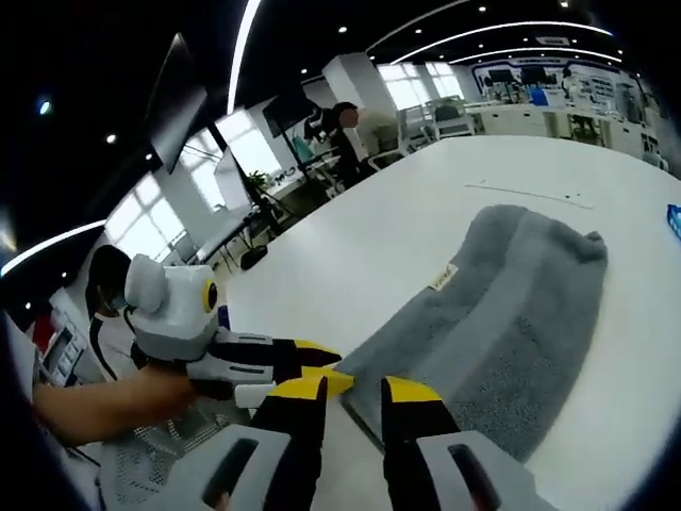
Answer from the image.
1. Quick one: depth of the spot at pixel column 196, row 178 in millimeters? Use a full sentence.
Measured from the camera, the spot at pixel column 196, row 178 is 3181 millimetres away.
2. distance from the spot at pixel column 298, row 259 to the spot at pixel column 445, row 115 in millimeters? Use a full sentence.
The distance of the spot at pixel column 298, row 259 from the spot at pixel column 445, row 115 is about 2498 millimetres.
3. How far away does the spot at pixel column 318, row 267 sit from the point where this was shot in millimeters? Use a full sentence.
The spot at pixel column 318, row 267 appears at a camera distance of 421 millimetres.
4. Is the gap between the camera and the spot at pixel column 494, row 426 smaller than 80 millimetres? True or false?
false
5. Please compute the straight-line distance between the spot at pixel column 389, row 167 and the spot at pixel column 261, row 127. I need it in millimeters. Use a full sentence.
The direct distance between the spot at pixel column 389, row 167 and the spot at pixel column 261, row 127 works out to 3844 millimetres.
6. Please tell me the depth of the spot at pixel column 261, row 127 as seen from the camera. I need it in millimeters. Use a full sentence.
Measured from the camera, the spot at pixel column 261, row 127 is 3320 millimetres away.
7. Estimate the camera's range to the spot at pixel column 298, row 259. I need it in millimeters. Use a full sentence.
The estimated depth of the spot at pixel column 298, row 259 from the camera is 494 millimetres.
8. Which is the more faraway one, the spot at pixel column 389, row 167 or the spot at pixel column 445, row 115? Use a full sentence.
Of the spot at pixel column 389, row 167 and the spot at pixel column 445, row 115, the more remote from the camera is the spot at pixel column 445, row 115.
